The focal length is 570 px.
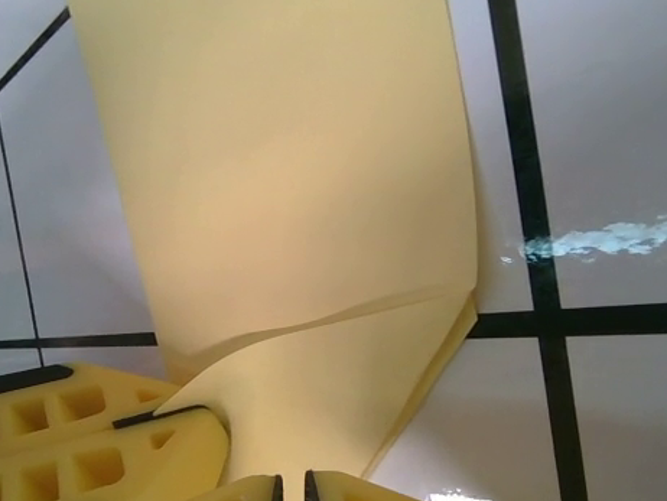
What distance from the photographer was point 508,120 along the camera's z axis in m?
0.09

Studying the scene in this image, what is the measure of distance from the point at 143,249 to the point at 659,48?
0.12 m

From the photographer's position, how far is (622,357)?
0.08m

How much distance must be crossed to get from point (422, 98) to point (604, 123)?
0.091ft

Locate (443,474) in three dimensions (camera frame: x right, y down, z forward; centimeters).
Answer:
(1.9, 3.9, 9.8)

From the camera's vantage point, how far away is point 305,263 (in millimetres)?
115

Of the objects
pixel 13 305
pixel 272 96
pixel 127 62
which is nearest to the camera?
pixel 272 96

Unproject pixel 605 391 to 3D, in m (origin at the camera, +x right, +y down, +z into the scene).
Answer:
(0.037, 0.020, 0.081)

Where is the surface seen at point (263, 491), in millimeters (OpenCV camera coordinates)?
(-10, 34, 78)

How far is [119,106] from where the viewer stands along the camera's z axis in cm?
15.5

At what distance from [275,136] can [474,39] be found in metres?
0.04

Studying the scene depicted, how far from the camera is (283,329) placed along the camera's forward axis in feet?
0.40

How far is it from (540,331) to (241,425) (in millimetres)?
76

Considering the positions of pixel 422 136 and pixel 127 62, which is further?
pixel 127 62

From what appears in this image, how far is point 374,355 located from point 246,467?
0.05 m

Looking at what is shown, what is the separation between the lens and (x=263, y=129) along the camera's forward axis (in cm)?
11.9

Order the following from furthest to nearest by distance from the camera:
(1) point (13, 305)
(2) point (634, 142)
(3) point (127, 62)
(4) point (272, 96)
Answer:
(1) point (13, 305), (3) point (127, 62), (4) point (272, 96), (2) point (634, 142)

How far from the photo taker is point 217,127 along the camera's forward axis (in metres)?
0.13

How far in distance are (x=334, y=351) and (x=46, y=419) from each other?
69 mm

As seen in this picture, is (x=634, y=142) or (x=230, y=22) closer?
(x=634, y=142)

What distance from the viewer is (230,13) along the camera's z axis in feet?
0.40

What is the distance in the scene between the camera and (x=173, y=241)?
0.476ft

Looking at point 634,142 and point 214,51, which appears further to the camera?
point 214,51
